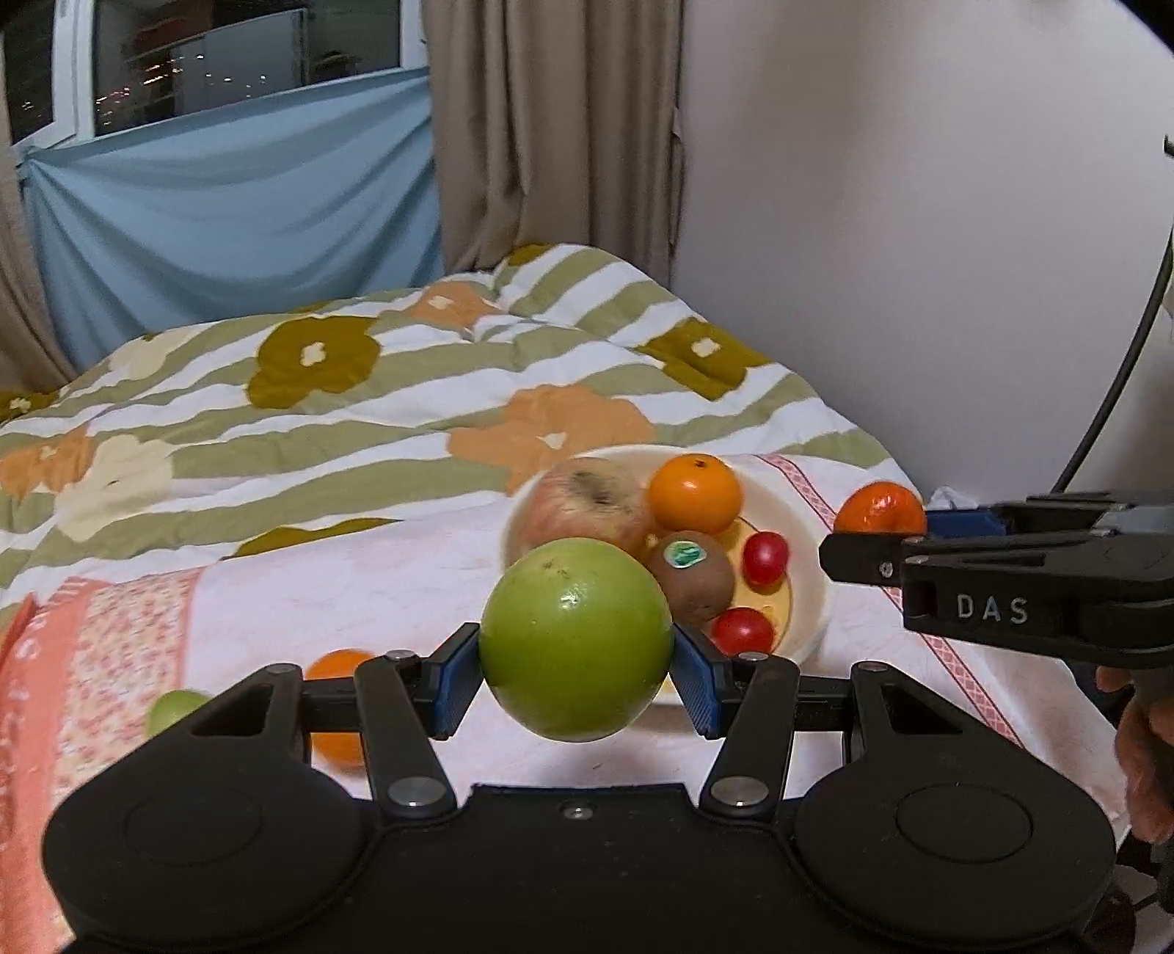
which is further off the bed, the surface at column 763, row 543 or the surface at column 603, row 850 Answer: the surface at column 603, row 850
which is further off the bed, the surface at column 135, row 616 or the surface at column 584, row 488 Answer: the surface at column 584, row 488
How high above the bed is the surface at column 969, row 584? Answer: 17.5 centimetres
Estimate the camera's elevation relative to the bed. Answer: 25.6 centimetres
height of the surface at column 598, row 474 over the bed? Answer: 6.5 centimetres
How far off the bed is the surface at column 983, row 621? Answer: 17.2 centimetres
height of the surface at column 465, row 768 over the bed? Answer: 0.0 centimetres
